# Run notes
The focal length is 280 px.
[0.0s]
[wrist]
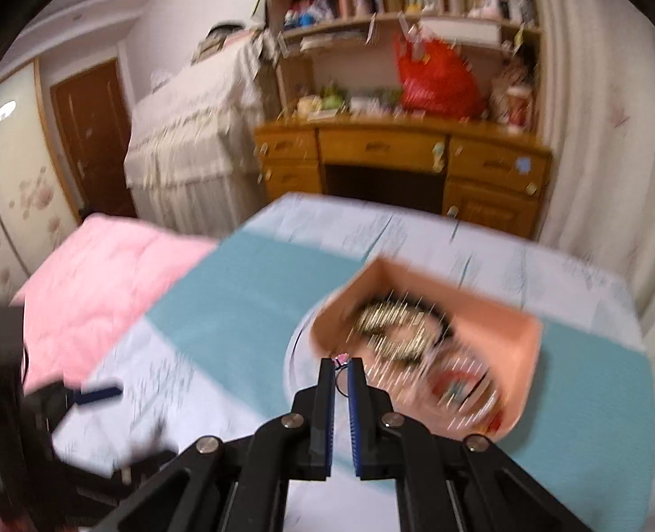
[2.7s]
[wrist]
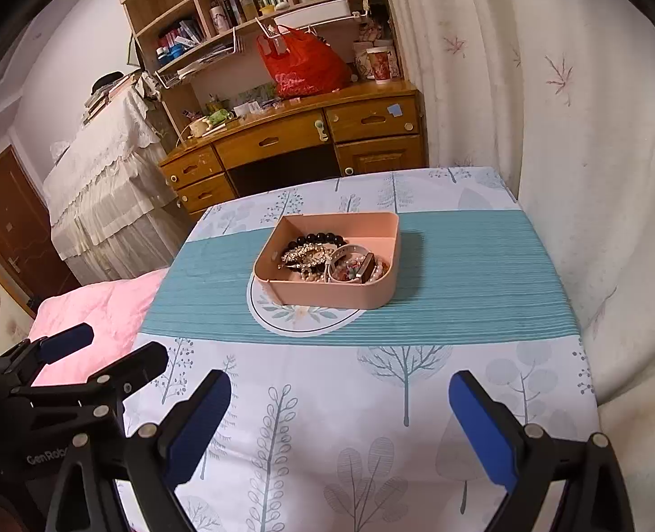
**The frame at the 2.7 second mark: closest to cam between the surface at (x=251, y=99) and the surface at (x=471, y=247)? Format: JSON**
{"result": "surface at (x=471, y=247)"}

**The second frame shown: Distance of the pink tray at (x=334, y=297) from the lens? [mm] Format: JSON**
{"result_mm": 313}

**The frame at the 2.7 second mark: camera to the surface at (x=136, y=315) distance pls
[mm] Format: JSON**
{"result_mm": 639}

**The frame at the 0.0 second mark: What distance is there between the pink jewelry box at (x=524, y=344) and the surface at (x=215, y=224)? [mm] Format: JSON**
{"result_mm": 1539}

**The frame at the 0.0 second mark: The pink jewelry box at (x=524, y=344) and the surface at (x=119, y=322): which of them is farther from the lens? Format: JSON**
{"result": "surface at (x=119, y=322)"}

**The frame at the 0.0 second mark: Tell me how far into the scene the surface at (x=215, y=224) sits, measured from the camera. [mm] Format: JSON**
{"result_mm": 1467}

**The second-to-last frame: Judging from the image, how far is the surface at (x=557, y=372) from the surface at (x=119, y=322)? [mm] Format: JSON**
{"result_mm": 796}

